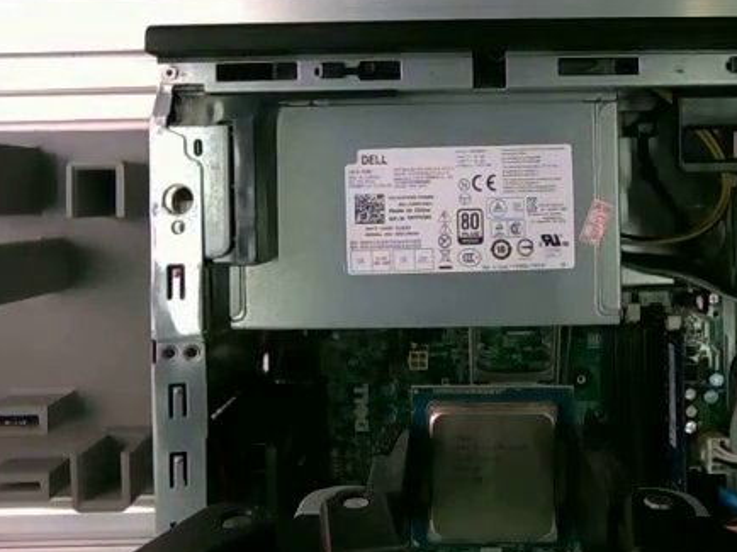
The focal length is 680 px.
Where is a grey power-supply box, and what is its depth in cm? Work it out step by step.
Pixel: (433, 213)
Edges: (277, 214), (617, 208)
Apparent size = √((617 - 277)² + (214 - 208)²) = 340 px
True size ≈ 11.6 cm
Distance = focal length · true size / apparent size = 680 · 11.6 / 340 = 23.2 cm
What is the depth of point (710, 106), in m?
0.232
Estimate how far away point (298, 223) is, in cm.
23.0
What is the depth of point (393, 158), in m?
0.230
